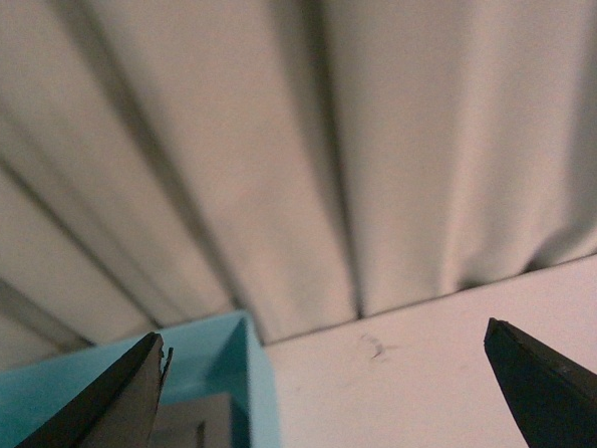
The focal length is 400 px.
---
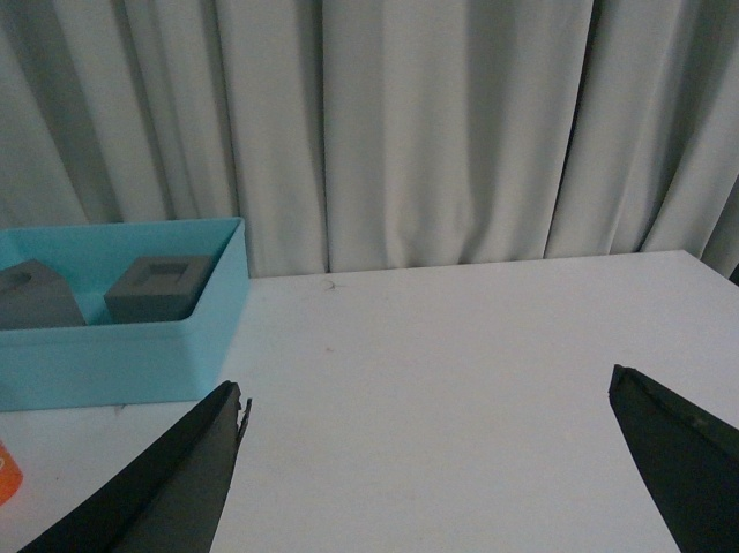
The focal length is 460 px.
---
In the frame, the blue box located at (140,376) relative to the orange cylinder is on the right.
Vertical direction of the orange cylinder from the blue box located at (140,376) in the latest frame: down
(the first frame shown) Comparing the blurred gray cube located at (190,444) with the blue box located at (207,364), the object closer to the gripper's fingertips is the blurred gray cube.
